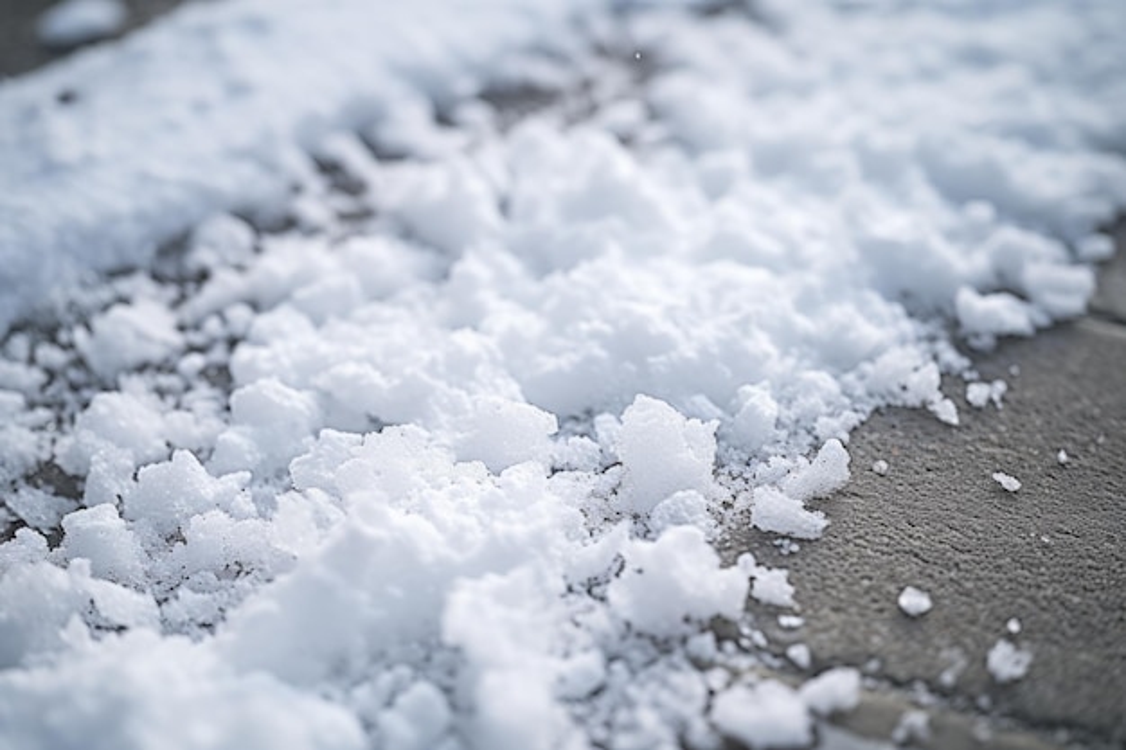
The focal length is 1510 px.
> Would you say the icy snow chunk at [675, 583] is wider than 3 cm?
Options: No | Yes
Yes
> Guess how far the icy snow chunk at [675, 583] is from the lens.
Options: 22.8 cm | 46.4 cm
46.4 cm
